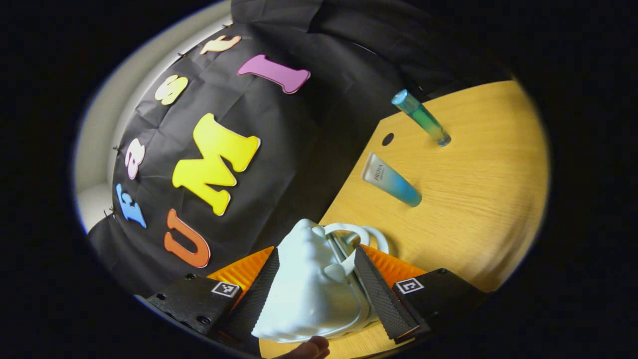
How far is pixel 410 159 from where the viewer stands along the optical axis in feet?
1.145

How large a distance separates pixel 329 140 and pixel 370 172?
372mm

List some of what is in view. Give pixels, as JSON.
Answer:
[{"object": "teal cylindrical bottle", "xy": [421, 117]}, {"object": "light wooden table", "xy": [478, 199]}, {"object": "translucent blue squeeze tube", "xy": [391, 180]}]

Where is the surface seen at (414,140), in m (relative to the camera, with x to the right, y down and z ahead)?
(0.269, -0.129, 0.367)

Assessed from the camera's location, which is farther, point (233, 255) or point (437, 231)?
point (233, 255)

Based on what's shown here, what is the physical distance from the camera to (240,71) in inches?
16.74

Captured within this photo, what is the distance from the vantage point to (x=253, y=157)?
490 millimetres

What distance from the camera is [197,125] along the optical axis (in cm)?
43.9

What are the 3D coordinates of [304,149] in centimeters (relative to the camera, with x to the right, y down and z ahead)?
(-4.6, -12.0, 51.6)

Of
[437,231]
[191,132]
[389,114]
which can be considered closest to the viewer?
[437,231]

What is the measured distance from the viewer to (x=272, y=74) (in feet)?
1.485

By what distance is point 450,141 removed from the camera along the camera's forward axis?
0.246 metres

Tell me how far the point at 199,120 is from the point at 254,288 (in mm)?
656

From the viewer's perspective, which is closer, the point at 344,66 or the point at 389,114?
the point at 344,66

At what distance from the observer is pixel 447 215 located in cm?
19.1

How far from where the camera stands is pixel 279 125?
0.492 metres

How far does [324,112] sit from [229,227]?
1.925 ft

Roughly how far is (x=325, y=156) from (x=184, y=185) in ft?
1.844
